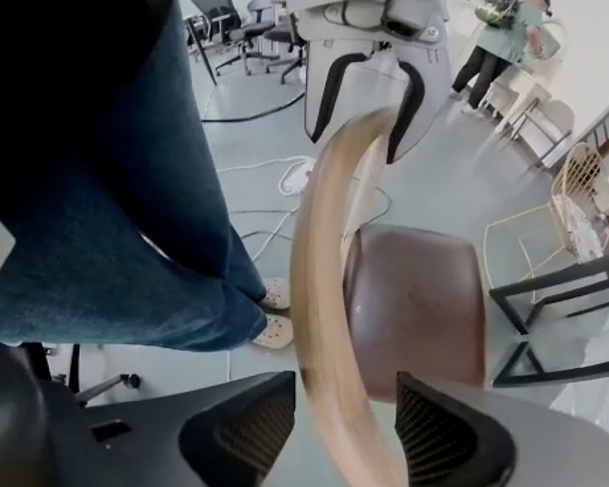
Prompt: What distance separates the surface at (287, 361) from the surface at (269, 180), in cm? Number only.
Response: 86.0

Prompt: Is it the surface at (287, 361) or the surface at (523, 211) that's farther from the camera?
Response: surface at (523, 211)

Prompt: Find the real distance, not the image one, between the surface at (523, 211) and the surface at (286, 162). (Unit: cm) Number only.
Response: 175.7

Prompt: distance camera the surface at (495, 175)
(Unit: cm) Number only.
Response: 116.3

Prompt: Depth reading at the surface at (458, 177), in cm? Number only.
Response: 110.9

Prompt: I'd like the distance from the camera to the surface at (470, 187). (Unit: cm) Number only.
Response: 107.4

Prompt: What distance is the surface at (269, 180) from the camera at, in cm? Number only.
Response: 105.2

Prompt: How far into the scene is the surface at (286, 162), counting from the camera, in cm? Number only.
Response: 110.8

